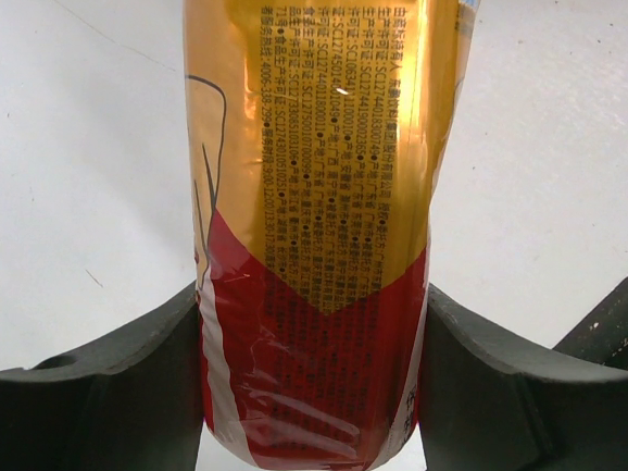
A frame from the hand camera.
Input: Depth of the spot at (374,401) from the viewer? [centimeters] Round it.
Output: 10 centimeters.
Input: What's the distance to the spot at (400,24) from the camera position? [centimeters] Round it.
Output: 8 centimeters.
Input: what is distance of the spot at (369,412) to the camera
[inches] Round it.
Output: 4 inches.
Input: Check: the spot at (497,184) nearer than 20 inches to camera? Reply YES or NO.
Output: YES.
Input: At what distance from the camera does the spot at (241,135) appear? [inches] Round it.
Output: 3 inches.
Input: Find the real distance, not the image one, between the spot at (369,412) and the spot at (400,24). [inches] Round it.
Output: 3 inches.
